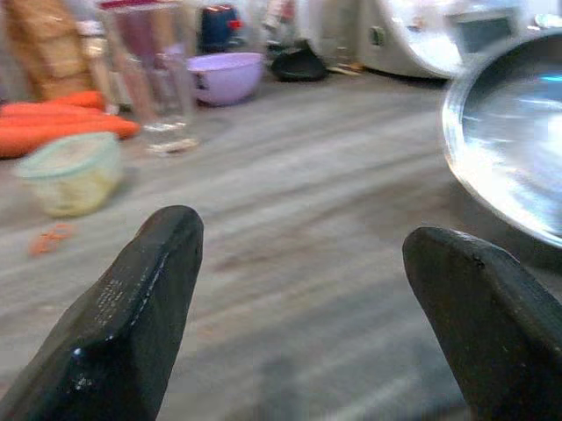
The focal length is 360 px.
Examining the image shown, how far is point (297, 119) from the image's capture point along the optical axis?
0.454m

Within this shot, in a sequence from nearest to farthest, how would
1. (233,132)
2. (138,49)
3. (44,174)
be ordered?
(44,174) < (138,49) < (233,132)

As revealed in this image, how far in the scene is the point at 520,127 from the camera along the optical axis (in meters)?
0.226

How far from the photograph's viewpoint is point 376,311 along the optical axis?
0.569ft

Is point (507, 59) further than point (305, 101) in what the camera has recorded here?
No

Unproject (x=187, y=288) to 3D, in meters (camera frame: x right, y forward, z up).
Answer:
(-0.024, 0.090, -0.020)

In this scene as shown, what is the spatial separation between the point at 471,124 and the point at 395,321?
141mm

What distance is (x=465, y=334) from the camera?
0.250ft

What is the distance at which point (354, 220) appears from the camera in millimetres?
244

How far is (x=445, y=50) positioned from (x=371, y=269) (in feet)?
1.437

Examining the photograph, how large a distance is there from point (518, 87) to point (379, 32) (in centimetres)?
37.4

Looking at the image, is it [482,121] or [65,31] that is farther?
[65,31]

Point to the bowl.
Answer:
[508,140]

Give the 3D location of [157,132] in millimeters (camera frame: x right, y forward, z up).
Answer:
(-134, 380, 82)

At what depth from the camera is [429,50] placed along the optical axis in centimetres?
50.1

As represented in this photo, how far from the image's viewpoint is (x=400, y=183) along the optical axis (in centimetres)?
28.3

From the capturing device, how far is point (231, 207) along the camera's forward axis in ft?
0.901

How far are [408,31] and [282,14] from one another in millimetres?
239
